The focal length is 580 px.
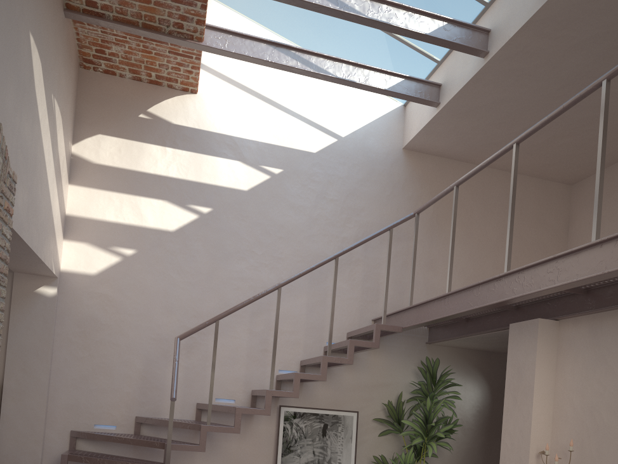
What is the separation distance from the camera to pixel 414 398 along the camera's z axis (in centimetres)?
601

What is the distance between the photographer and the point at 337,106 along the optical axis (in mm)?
7087

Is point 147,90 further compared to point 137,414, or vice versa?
point 147,90

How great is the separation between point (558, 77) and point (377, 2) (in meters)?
1.72

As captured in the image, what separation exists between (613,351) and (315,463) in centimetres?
327

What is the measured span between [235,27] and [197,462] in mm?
4659

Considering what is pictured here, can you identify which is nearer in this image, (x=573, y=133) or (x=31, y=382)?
(x=31, y=382)

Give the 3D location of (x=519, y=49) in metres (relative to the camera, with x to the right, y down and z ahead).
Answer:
(1.74, -1.45, 5.26)

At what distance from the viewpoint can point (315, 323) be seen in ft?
20.9

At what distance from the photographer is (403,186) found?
23.1 ft

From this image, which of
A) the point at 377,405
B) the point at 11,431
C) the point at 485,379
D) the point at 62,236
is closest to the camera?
the point at 11,431

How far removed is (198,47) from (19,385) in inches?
139

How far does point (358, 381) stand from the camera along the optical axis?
630 cm

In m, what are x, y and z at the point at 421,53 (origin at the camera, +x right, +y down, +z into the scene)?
(1.14, -1.73, 6.45)

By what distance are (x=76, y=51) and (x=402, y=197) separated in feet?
11.9

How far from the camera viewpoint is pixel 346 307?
650 cm

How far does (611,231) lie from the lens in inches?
265

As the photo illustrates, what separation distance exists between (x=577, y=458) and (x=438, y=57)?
4201mm

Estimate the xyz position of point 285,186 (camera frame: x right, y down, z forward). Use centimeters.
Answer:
(-25, -47, 669)

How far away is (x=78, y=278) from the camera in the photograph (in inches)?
232

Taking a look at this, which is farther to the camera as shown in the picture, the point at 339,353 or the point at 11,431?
the point at 339,353

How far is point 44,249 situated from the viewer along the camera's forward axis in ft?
16.8

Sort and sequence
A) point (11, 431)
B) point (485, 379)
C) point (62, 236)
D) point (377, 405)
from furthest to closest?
point (485, 379) → point (377, 405) → point (62, 236) → point (11, 431)
